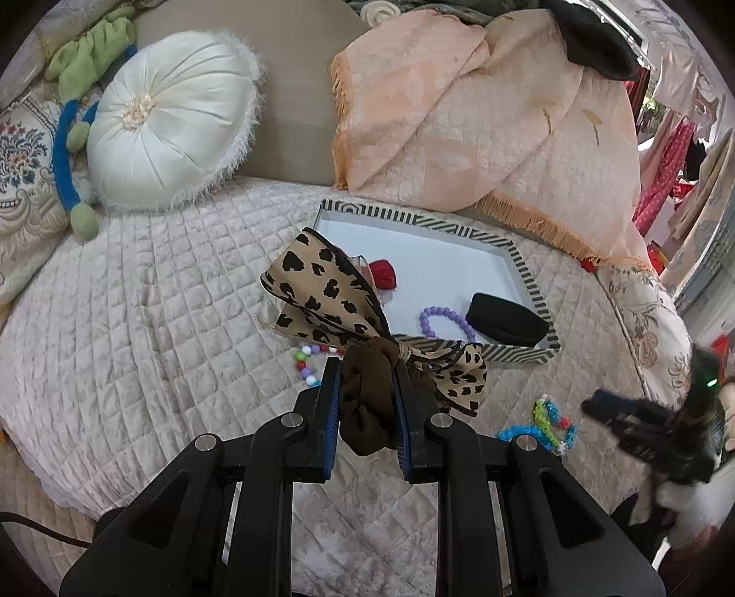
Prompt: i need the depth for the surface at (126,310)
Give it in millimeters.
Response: about 251 mm

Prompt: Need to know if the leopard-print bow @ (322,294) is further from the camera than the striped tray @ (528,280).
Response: no

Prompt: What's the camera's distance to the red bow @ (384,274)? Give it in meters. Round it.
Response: about 0.34 m

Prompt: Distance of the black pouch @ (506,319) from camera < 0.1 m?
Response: no

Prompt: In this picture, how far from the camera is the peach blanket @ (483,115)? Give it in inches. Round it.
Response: about 16 in

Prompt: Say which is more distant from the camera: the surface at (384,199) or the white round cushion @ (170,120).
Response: the surface at (384,199)

